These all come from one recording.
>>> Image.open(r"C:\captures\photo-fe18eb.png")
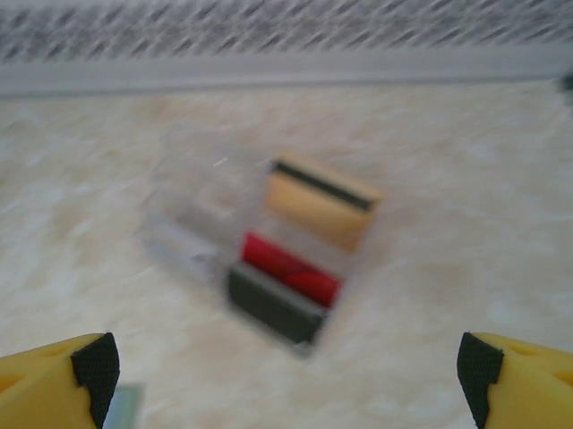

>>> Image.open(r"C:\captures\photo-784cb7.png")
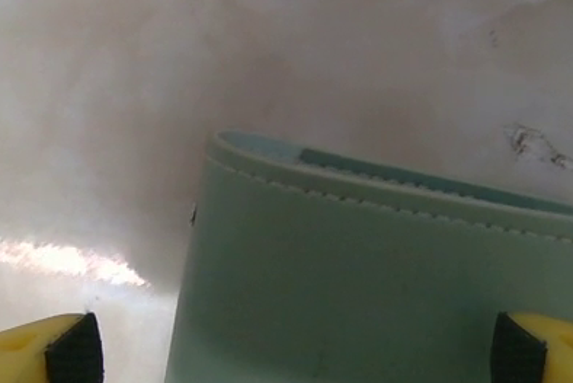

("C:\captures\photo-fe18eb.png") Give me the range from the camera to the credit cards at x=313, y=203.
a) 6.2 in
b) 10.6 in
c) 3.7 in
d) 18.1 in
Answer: b
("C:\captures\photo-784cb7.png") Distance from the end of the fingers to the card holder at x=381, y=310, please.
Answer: 0.6 in
